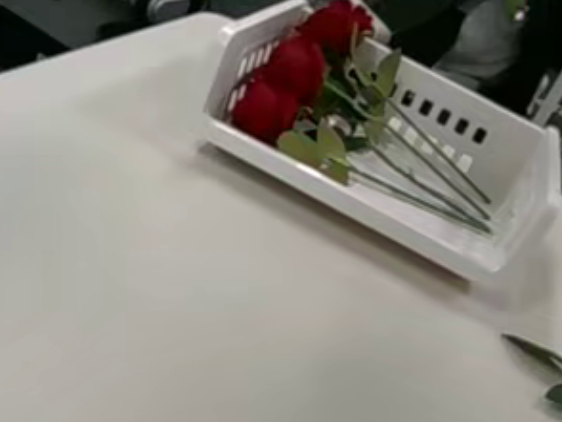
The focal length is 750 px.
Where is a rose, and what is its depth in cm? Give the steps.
Position in the image: (339, 25)
Endpoints: (322, 9), (353, 42)
Span in the image = sqrt((353 - 322)^2 + (42 - 9)^2) = 45 px
Real span: about 5.4 cm
Depth = focal length * real span / span in the image = 750 * 5.4 / 45 = 90.0 cm
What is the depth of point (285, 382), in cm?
52.9
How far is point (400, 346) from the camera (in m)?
0.621
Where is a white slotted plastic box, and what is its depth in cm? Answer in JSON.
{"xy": [526, 157], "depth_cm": 91.2}
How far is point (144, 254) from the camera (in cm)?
58.4
